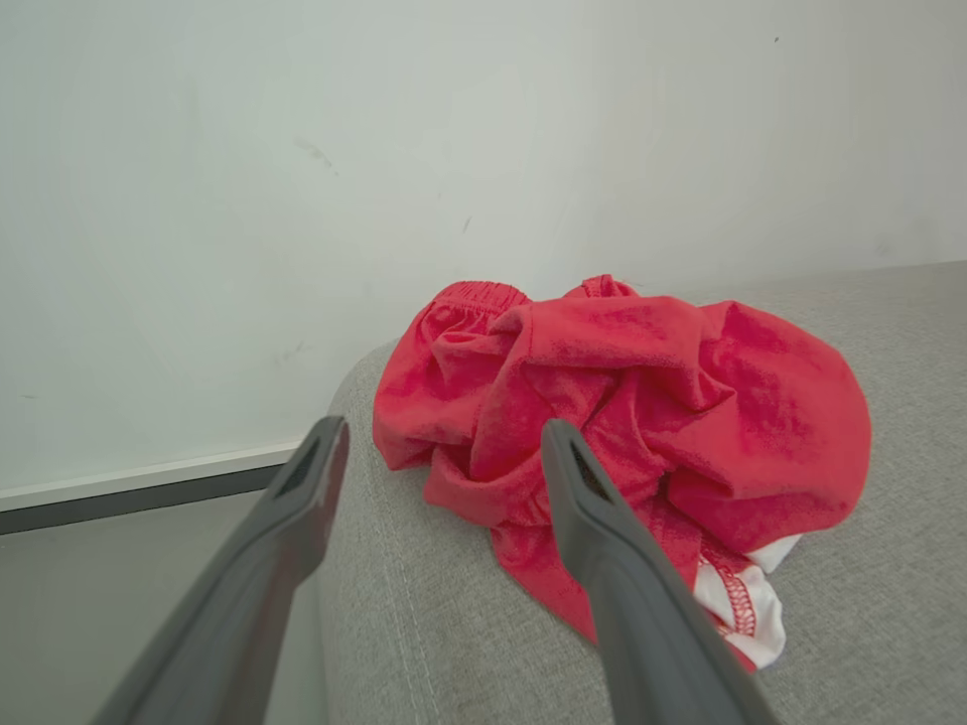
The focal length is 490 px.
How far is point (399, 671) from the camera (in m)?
0.186
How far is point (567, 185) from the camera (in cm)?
56.9
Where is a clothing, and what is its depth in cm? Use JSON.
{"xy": [709, 399], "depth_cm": 17.4}
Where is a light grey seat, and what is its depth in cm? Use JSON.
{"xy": [938, 595], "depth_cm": 15.7}
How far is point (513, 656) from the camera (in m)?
0.167
